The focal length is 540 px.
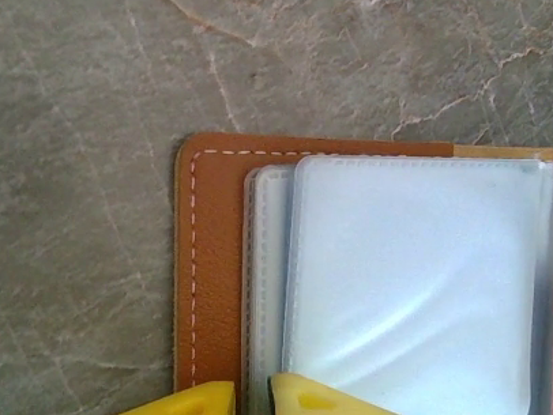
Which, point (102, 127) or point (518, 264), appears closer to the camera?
point (102, 127)

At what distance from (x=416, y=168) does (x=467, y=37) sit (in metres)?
0.039

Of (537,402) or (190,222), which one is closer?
(190,222)

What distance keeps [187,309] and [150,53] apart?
4.4cm

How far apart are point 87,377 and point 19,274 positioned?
0.83 inches

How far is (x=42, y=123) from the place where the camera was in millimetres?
79

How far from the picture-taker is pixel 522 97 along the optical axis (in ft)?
0.430

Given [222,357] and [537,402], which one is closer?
[222,357]

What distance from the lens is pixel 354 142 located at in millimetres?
107

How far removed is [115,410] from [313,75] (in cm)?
7.0

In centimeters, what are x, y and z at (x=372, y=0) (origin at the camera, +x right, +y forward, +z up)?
(1.9, 10.6, 4.1)

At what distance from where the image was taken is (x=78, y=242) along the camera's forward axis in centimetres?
8.4

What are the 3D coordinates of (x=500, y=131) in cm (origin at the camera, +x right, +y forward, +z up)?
(5.2, 12.9, 1.8)

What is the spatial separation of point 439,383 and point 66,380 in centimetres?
7.0

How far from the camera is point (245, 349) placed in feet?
0.312

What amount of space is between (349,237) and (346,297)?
1.1 cm

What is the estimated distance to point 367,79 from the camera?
10.8cm

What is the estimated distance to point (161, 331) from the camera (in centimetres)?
9.3

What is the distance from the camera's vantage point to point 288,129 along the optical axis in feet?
0.330

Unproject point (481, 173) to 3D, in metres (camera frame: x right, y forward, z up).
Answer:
(0.040, 0.107, 0.007)

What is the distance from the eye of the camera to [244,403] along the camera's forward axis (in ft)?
0.312
